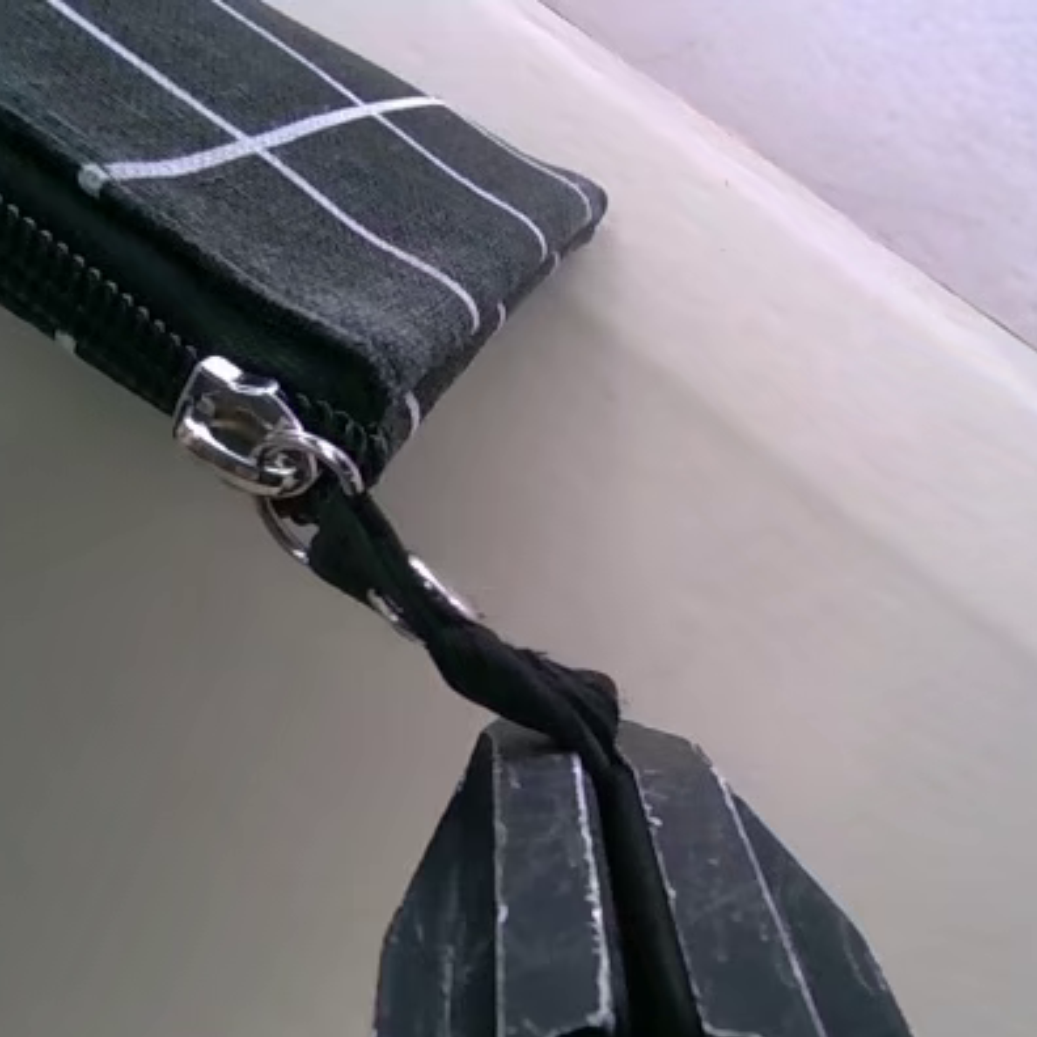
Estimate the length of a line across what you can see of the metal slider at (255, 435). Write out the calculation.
Actual size ≈ 1.4 cm
Opposite edges: (189, 383), (312, 481)
Size in pixels = √((312 − 189)² + (481 − 383)²) = 157 px
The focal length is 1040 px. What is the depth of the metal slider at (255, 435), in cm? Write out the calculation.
Distance = focal length × actual size / size in pixels = 1040 × 1.4 / 157 = 9.3 cm
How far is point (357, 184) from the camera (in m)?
0.124
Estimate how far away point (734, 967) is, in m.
0.061
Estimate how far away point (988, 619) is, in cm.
17.4
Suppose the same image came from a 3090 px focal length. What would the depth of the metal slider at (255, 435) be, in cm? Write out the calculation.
Distance = focal length × actual size / size in pixels = 3090 × 1.4 / 157 = 27.6 cm
